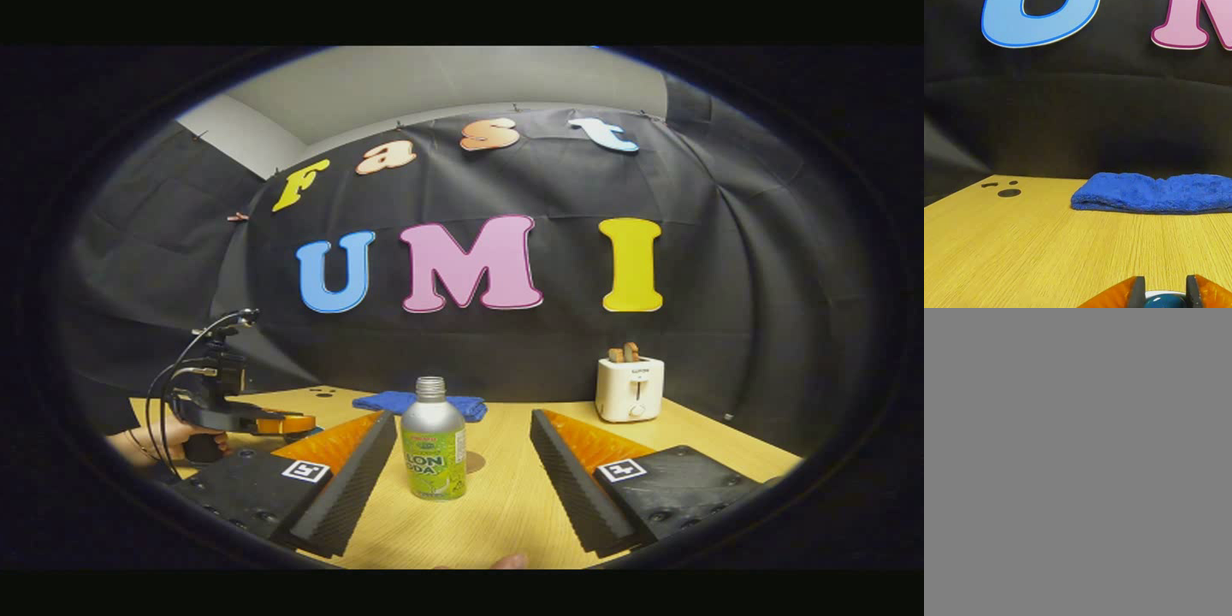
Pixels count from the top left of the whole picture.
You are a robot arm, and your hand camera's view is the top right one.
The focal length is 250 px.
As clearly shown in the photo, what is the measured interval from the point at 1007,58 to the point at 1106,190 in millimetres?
399

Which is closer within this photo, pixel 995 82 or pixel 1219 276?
pixel 1219 276

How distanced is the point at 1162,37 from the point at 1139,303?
49.2 centimetres

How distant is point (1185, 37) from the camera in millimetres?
406

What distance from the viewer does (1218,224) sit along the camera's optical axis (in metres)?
0.30

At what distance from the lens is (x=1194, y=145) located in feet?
1.57

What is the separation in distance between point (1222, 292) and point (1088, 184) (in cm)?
42.5

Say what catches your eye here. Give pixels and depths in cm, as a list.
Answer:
- folded blue towel (1163, 193): 42.8 cm
- wooden table (982, 247): 29.4 cm

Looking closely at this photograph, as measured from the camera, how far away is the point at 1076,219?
1.255 ft

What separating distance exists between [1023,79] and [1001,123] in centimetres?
12.9

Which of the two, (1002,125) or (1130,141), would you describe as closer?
(1130,141)

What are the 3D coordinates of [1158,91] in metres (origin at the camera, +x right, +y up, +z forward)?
(0.155, 0.146, 0.462)

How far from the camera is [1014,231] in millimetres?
344

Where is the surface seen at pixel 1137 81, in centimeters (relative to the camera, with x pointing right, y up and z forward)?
(11.2, 16.8, 46.7)

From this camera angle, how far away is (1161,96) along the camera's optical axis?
1.522 feet

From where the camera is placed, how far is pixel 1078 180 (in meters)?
0.59

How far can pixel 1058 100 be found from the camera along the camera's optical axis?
0.53m

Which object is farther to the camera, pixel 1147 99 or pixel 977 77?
pixel 977 77
